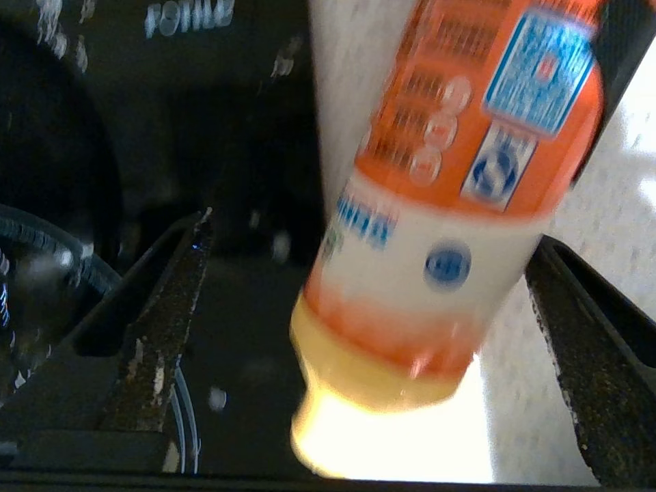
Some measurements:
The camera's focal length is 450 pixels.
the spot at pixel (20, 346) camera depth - 18 cm.
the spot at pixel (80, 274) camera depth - 16 cm.
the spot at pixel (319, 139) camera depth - 14 cm.
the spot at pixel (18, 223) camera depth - 16 cm.
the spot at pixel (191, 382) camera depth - 17 cm.
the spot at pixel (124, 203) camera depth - 15 cm.
